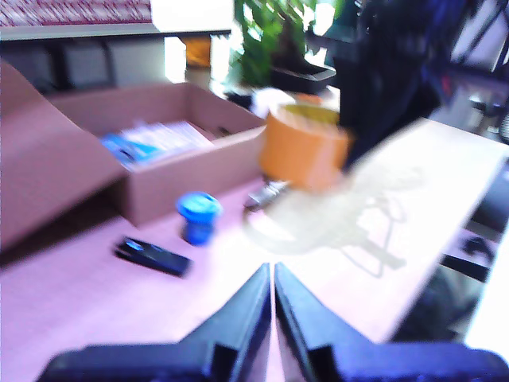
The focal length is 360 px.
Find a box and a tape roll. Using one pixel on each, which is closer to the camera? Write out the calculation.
Box: pixel (184, 163), depth ≈ 35.7 cm
Tape roll: pixel (306, 146), depth ≈ 25.6 cm
Compare the depths: 25.6 < 35.7
Answer: tape roll
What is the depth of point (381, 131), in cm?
25.3
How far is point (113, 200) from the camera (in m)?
0.369
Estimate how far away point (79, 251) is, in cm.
32.1
